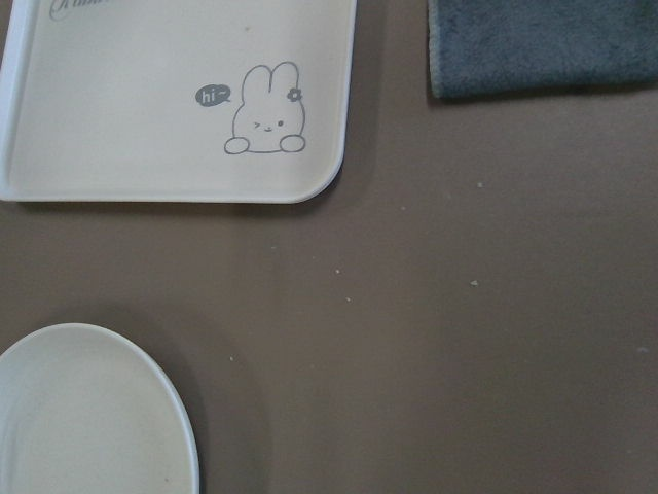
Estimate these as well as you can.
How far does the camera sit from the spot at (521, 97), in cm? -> approx. 27.1 cm
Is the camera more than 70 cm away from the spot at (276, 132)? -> no
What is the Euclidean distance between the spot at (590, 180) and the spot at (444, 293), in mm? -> approx. 98 mm
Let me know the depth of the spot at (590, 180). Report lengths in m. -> approx. 0.254 m
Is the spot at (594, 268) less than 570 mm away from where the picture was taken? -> yes
